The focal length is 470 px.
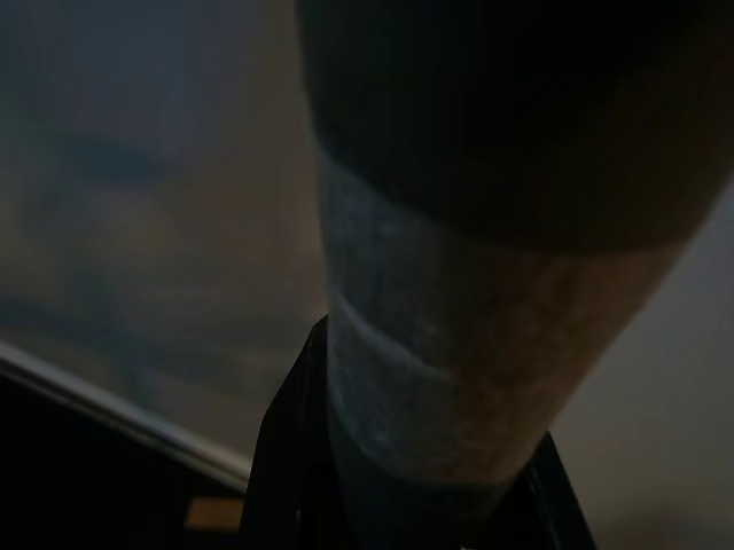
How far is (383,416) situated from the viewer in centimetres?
5.2

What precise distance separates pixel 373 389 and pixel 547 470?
31mm

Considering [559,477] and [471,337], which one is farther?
[559,477]

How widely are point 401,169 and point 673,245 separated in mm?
50

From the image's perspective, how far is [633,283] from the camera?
0.068 meters

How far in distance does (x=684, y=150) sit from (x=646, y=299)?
0.102ft

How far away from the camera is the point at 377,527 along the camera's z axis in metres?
0.060

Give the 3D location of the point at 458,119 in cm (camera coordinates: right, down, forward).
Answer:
(0.8, -1.4, 4.4)

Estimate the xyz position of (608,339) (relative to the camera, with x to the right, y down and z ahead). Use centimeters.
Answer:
(3.7, 1.0, 7.1)

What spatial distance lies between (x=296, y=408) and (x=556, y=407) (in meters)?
0.035

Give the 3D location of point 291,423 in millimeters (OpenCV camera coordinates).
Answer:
(-11, 21, 64)

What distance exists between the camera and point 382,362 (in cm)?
5.0

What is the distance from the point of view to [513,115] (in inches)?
1.70

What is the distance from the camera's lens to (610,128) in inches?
1.83

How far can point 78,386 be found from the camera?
0.474 m

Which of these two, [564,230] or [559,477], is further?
[559,477]

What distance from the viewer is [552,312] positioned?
48 millimetres

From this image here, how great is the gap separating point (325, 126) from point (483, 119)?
19mm

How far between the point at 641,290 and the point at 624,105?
3.8 cm

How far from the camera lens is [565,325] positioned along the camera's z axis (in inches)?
2.00

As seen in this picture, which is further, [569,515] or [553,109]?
[569,515]
